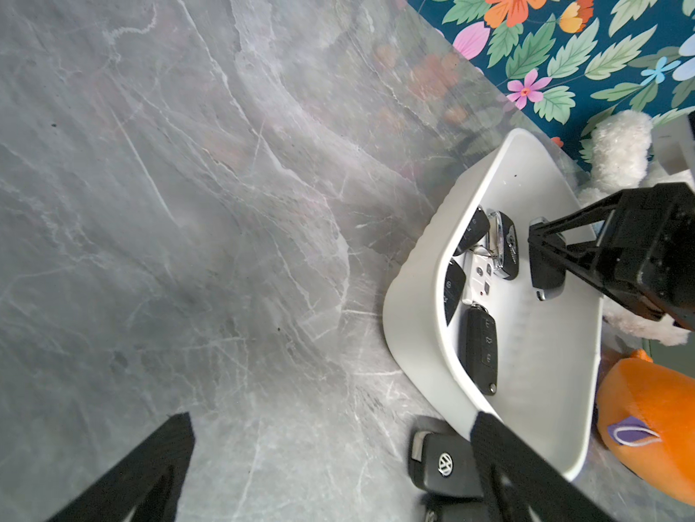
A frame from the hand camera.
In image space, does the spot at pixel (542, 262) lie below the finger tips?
Nope.

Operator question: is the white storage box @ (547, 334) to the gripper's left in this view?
nope

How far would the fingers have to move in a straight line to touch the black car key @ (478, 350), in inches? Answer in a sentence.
The gap between the jaw tips and the black car key @ (478, 350) is about 6.9 in.

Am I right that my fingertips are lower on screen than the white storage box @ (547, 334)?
Yep.

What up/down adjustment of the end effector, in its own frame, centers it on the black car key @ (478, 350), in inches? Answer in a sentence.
The up/down offset of the black car key @ (478, 350) from the tool axis, in the gripper's own frame, is 2.9 in down.

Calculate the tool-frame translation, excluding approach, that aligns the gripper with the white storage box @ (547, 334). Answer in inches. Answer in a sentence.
To center the white storage box @ (547, 334) on the tool axis, the gripper moves 7.2 in to the right and 3.1 in down.

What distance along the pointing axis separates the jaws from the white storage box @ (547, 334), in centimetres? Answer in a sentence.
In the gripper's forward direction, the gap from the tips to the white storage box @ (547, 334) measures 13.8 cm.

